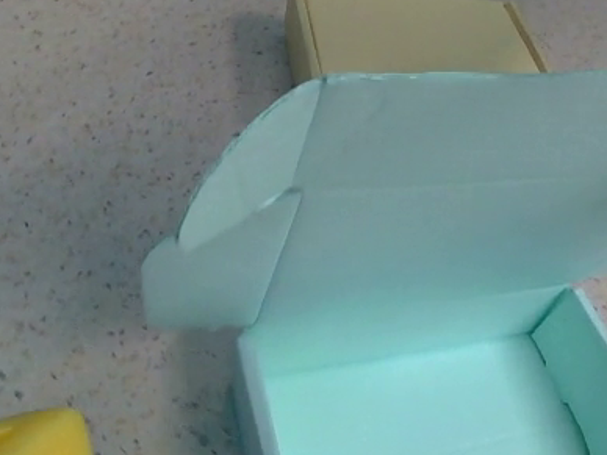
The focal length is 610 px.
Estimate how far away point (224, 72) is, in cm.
37.6
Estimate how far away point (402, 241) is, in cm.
18.0
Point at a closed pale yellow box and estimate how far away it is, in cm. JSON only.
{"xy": [401, 35], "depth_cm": 36.5}
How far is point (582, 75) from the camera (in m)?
0.127
